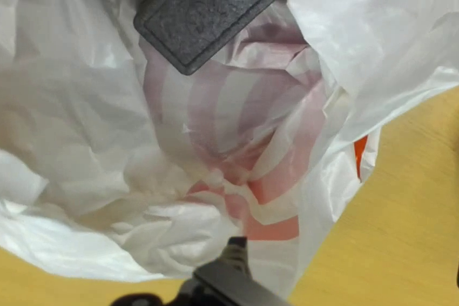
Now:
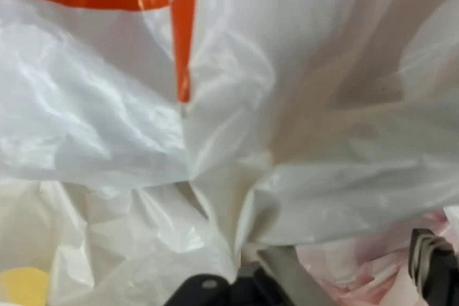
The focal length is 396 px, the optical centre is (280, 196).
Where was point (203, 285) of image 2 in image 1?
on the gripper
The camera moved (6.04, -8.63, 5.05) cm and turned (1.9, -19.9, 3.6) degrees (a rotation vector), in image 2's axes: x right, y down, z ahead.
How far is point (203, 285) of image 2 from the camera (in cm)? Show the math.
Match in image 1: it moves with the camera, so can't triangulate
Depth by eye ≈ 11.7 cm
